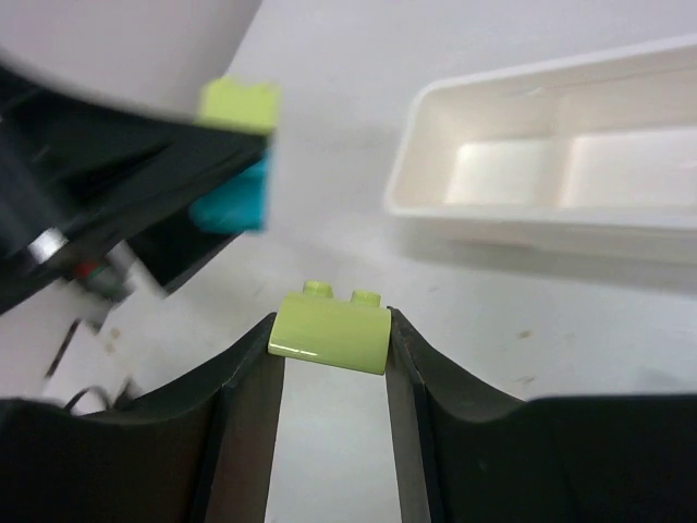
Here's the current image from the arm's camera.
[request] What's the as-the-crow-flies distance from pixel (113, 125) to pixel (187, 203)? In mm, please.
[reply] 41 mm
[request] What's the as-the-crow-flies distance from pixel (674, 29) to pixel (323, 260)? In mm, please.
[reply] 286 mm
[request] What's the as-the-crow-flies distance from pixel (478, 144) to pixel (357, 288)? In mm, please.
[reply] 141 mm
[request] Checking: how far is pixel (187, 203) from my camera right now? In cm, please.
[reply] 17.6 cm
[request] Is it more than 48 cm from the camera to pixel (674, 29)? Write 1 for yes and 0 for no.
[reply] 0
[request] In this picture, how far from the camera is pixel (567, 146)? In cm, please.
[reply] 27.2 cm
